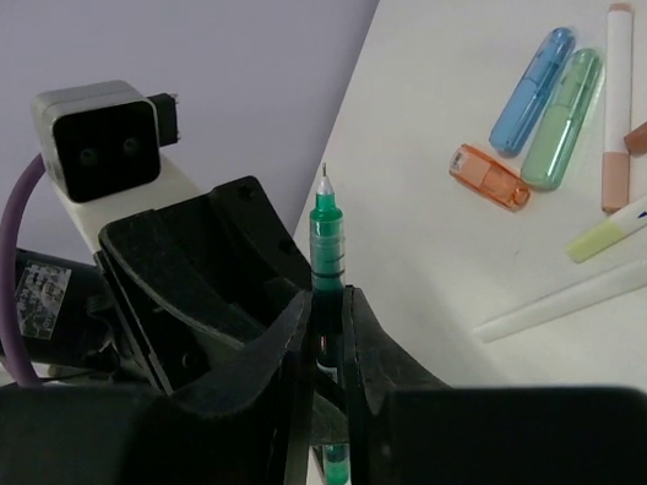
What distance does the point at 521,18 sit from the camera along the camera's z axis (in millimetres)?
347

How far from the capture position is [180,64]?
2.040ft

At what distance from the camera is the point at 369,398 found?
0.231ft

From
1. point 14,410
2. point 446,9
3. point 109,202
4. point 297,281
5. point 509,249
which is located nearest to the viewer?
point 14,410

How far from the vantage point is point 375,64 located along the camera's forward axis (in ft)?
1.923

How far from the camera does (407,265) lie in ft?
1.366

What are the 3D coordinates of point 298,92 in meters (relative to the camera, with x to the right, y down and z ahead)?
(-0.034, -0.209, 0.672)

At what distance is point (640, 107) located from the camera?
0.791 feet

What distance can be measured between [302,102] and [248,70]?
0.084 metres

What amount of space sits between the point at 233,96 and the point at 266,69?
0.188 feet

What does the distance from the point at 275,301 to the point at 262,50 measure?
52.7 centimetres

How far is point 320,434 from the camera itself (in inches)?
5.84

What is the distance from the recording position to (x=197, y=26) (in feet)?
1.998

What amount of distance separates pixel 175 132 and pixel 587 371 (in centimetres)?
23.2

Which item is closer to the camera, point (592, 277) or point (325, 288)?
point (325, 288)

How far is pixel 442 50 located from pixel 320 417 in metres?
0.393

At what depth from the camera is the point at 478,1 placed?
0.407 meters

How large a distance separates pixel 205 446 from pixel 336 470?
144mm

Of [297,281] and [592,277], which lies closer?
[297,281]

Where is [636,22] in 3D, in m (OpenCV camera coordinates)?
(0.173, -0.121, 0.254)

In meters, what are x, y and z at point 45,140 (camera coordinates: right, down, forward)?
(-0.108, -0.040, 0.192)

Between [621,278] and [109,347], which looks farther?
[109,347]

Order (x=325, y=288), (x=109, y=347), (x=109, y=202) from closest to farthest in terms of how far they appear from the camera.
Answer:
(x=325, y=288) < (x=109, y=202) < (x=109, y=347)
